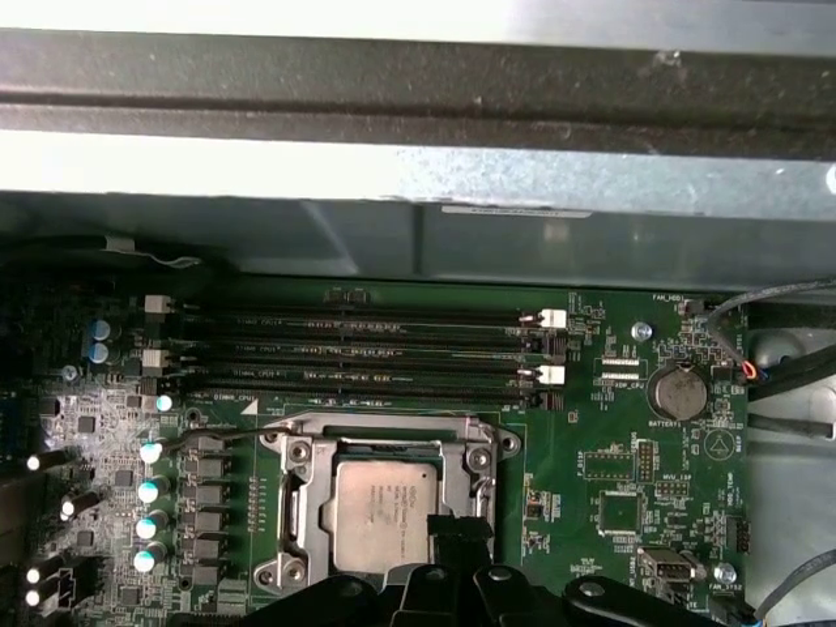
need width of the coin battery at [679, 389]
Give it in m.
0.023 metres.
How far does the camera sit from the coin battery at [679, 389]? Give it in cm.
20.0 centimetres.
